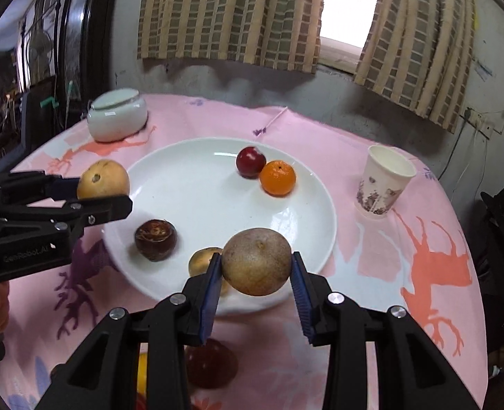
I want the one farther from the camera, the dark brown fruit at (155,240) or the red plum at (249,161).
The red plum.
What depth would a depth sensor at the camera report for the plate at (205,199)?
257 mm.
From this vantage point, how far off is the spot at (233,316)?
163 mm.
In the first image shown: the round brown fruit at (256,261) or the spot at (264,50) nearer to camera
The round brown fruit at (256,261).
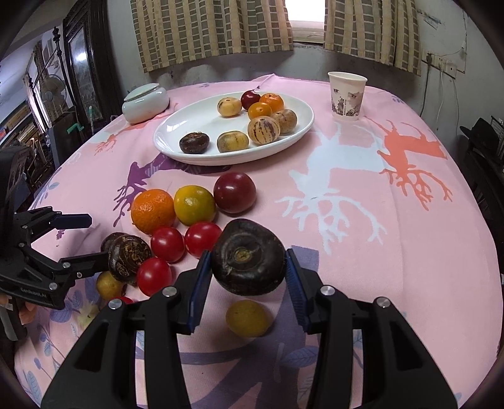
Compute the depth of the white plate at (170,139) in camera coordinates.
288 mm.
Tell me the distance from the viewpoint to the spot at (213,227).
152 mm.
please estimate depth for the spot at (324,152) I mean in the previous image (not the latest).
367 mm.
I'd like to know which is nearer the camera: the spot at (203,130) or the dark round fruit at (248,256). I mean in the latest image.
The dark round fruit at (248,256).
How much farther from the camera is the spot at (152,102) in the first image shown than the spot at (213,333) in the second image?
374 mm.
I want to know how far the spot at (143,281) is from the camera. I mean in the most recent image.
123 mm.
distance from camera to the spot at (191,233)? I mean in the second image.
147 mm.
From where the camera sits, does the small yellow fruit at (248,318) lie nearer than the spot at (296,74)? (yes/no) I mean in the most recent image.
Yes.
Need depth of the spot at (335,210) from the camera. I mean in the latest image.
171 mm.
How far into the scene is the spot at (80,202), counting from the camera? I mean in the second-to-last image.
100 mm.
